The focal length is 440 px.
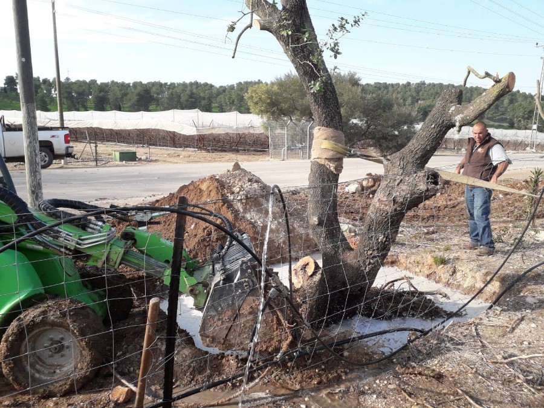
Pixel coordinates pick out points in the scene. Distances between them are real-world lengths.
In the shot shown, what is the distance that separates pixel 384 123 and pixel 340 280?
86.2 ft

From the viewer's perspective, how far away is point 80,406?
2.95m

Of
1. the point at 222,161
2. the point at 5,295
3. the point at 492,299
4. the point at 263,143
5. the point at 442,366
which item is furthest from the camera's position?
the point at 263,143

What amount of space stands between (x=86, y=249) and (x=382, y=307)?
9.88 ft

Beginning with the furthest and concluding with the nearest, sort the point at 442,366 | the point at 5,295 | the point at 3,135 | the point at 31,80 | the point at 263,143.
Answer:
the point at 263,143
the point at 3,135
the point at 31,80
the point at 442,366
the point at 5,295

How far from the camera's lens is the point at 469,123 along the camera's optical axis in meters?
3.97

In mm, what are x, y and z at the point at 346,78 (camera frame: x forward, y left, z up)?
(30938, -5211, 8776)

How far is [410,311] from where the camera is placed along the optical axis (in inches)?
187

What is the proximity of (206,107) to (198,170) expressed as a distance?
161ft

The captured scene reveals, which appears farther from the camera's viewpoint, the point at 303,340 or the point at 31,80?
the point at 31,80

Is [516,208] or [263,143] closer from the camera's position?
[516,208]

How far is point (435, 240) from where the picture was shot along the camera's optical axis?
277 inches

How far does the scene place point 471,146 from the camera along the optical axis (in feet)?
20.5

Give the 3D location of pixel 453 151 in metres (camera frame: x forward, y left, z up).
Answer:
(39.50, -16.19, 4.69)

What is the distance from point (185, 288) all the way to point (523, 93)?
8001 centimetres

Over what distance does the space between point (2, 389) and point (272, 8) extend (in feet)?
12.1

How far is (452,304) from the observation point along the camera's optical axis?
511cm

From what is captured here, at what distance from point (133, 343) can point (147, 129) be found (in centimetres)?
3218

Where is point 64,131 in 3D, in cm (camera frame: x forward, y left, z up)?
(1573, 735, 258)

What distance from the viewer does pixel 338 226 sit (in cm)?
432

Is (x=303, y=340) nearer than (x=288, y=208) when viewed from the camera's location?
Yes

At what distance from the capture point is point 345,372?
347cm

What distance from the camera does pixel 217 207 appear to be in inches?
265
